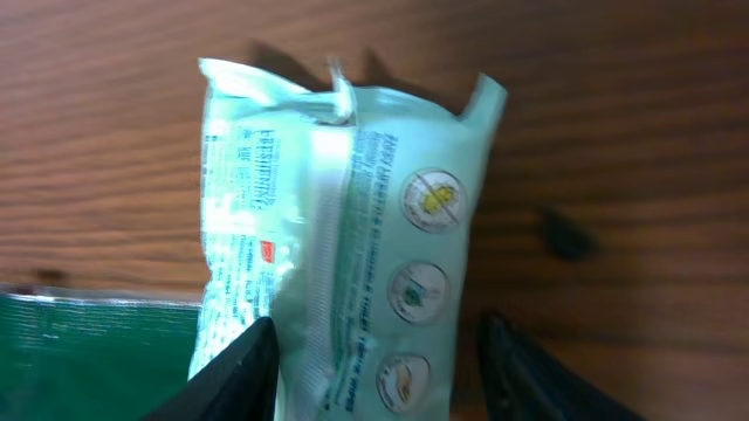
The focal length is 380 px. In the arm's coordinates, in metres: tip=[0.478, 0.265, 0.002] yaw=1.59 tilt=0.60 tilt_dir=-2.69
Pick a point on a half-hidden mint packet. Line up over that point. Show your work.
Half-hidden mint packet: at (344, 167)
Spot straight below the gripper: (370, 348)
Error right in the picture ≈ -0.001 m
Error up in the picture ≈ 0.043 m
Picture right, in the arm's axes = (cos(yaw), sin(yaw)) = (cos(1.59), sin(1.59)) = (-0.019, 1.000)
Picture up, in the arm's axes = (-sin(yaw), cos(yaw)) = (-1.000, -0.019)
Move = error right · picture right + error up · picture up = -0.001 · (-0.019, 1.000) + 0.043 · (-1.000, -0.019) = (-0.043, -0.002) m
Target = tip + move = (0.478, 0.265) + (-0.043, -0.002) = (0.435, 0.263) m
Length of the move = √((-0.043)² + (-0.002)²) = 0.043 m
Lined up before the move (within 0.02 m)? 0.043 ≥ 0.02, so no
